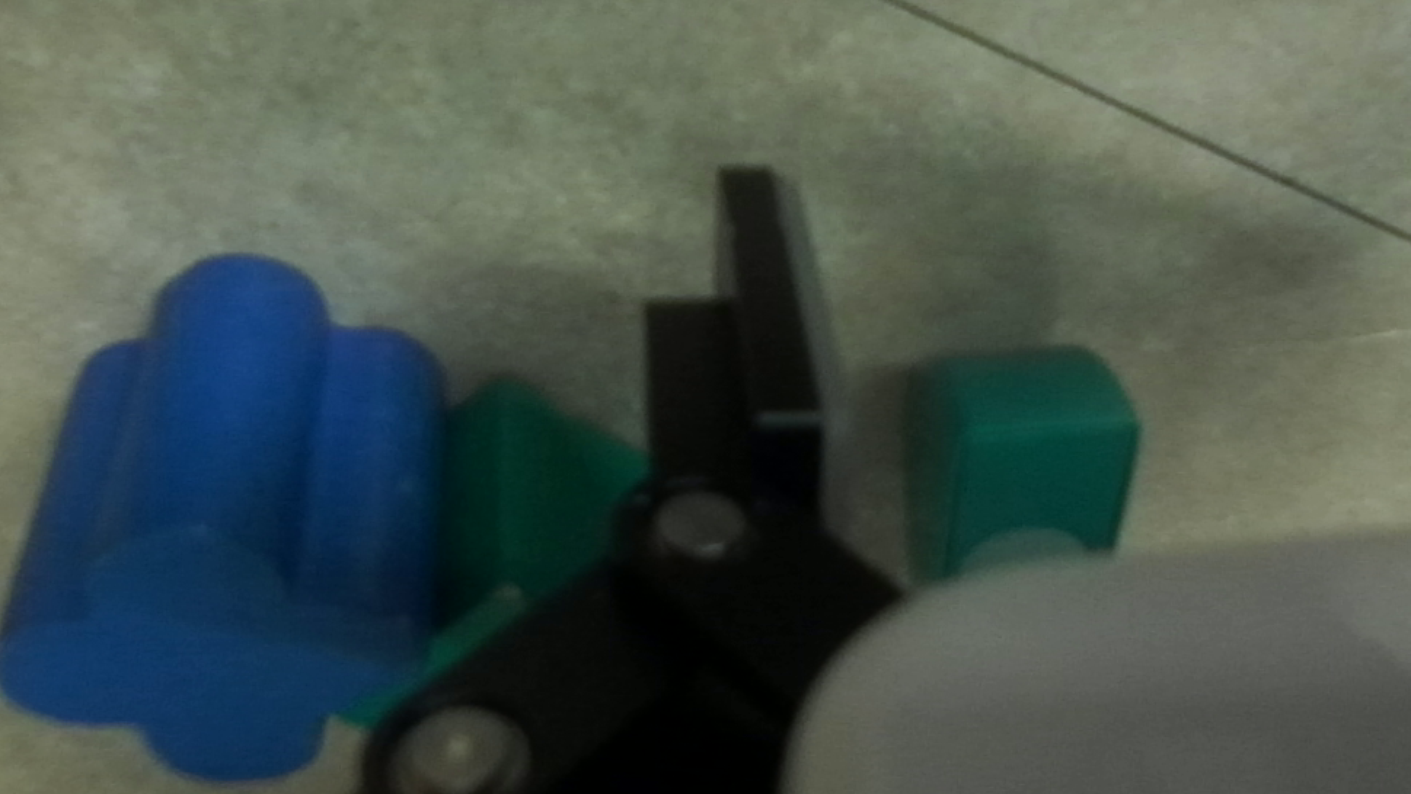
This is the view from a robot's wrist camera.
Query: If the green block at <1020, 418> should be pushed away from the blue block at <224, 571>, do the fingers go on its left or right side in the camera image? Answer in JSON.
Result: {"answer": "left"}
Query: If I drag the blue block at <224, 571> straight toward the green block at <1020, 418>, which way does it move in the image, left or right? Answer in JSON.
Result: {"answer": "right"}
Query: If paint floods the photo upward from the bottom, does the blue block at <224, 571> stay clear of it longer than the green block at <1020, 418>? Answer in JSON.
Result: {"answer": "no"}
